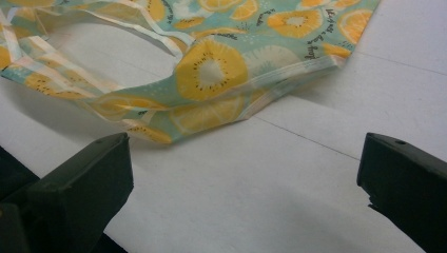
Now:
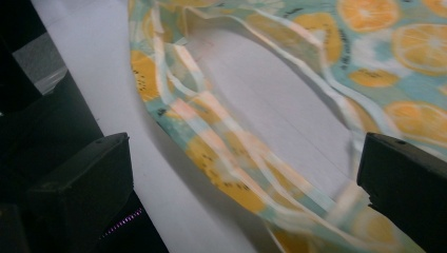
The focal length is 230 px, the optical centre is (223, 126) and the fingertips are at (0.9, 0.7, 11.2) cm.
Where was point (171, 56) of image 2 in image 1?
[28, 45]
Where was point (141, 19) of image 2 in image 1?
out of view
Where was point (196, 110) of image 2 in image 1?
[39, 63]
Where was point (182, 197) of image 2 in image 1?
[52, 139]
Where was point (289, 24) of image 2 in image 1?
[118, 1]
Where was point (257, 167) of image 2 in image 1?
[94, 86]
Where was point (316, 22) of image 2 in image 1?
out of view
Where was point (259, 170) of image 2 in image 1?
[95, 87]
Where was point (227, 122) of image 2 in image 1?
[67, 66]
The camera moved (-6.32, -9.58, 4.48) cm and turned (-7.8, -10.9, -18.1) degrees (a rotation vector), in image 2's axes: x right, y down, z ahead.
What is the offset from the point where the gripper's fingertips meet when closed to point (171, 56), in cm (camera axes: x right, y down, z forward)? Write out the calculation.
In image 1: (28, 45)
Lens distortion: small
With the camera's turn undone = (28, 45) rotated by (7.8, 10.9, 18.1) degrees = (118, -28)
Shift in y = -28 - 56 = -84 px
Pixels from centre = -28 - 126 = -154 px
Depth = (focal length · move down - pixels from centre · move ahead) / shift = (230 · (-9.58) - (-154) · 4.48) / (-84) = (-2203.4 - (-689.92)) / (-84) = -1513.48 / (-84) = 18.0 cm
Right of the camera = (x - centre x) · depth / focal length = (171 - 223) · 18.0 / 230 = -4.1 cm
Down from the camera = (y - centre y) · depth / focal length = (56 - 126) · 18.0 / 230 = -5.5 cm
From the fingertips = (right, down, depth) - fingertips = (-4.1, -5.5, 18.0) - (0.9, 0.7, 11.2) = (-5.0, -6.2, 6.8) cm
Between the fingers? no
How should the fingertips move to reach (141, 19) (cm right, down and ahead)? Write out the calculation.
In image 1: out of view, so can't triangulate
Depth ≈ 17.6 cm
Right of the camera = (x - centre x) · depth / focal length = (141 - 223) · 17.6 / 230 = -6.3 cm
Down from the camera = (y - centre y) · depth / focal length = (19 - 126) · 17.6 / 230 = -8.2 cm
From the fingertips = (right, down, depth) - fingertips = (-6.3, -8.2, 17.6) - (0.9, 0.7, 11.2) = (-7.2, -8.9, 6.4) cm
Between the fingers? no
